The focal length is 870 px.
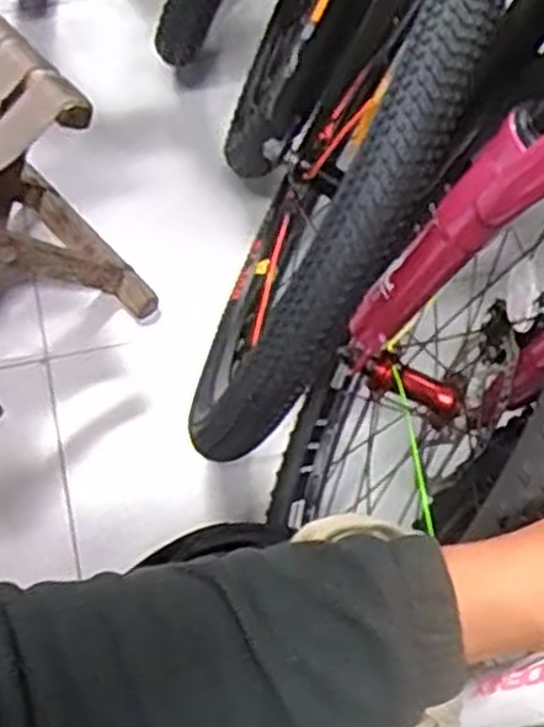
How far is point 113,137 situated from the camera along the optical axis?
121.1cm

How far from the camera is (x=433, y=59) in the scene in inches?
21.80

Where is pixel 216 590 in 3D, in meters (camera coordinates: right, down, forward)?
(-0.023, 0.093, 0.348)

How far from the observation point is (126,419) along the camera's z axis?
3.192ft

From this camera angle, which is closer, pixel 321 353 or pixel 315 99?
pixel 321 353

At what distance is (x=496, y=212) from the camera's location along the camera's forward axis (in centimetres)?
52.5

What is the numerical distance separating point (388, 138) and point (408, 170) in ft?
0.07

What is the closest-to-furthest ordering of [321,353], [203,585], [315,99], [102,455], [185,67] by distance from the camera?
[203,585]
[321,353]
[315,99]
[102,455]
[185,67]

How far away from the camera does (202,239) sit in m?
1.11

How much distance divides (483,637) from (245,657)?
9.8 centimetres

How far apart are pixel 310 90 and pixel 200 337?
36.0 centimetres

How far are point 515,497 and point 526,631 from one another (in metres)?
0.12

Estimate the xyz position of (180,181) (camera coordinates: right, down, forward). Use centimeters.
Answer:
(-11.4, -22.4, 115.6)

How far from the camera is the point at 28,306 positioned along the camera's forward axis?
1027 mm

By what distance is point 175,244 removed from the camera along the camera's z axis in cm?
111.3

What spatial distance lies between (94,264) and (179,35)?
297 mm

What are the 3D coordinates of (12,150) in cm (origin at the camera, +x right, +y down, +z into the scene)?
(-23.1, -18.5, 82.8)

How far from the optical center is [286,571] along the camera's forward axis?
0.35 metres

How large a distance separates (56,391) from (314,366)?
0.49 metres

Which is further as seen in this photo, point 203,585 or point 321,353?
point 321,353

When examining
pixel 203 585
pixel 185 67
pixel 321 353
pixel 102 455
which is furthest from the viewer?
pixel 185 67

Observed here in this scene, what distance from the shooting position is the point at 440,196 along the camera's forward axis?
0.56 meters
